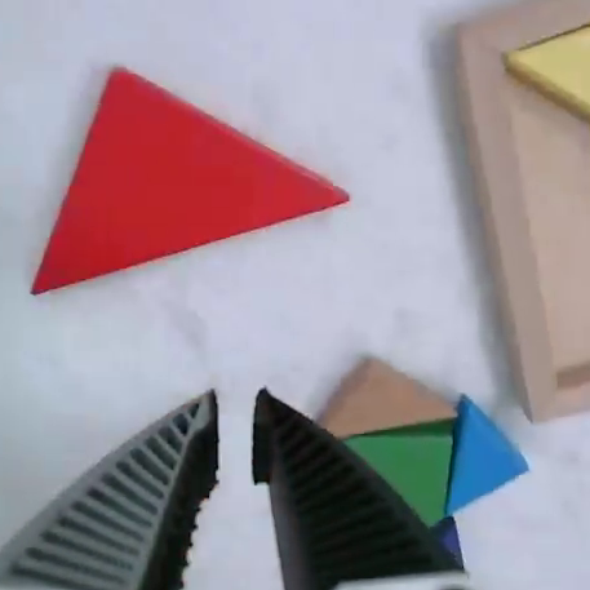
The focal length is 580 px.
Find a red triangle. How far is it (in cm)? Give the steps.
Location: (165, 189)
Edges: (140, 76), (191, 248)
Span in the image = sqrt((191 - 140)^2 + (248 - 76)^2) = 179 px
True span: about 4.8 cm
Depth = focal length * true span / span in the image = 580 * 4.8 / 179 = 15.6 cm
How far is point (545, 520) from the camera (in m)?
0.24
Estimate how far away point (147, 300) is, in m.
0.18
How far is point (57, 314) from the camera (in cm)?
17.9
